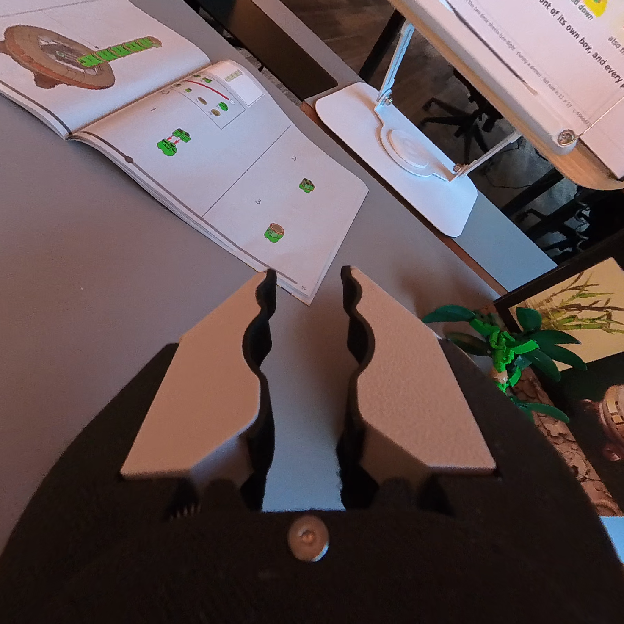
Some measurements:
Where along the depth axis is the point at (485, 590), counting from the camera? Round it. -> 5 cm or so.
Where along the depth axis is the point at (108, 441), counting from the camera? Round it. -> 7 cm or so.
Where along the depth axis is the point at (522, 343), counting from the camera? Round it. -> 25 cm or so.
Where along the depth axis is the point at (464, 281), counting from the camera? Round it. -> 36 cm or so.
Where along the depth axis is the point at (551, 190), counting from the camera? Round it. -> 303 cm or so.
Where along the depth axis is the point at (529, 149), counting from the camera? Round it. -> 330 cm or so.
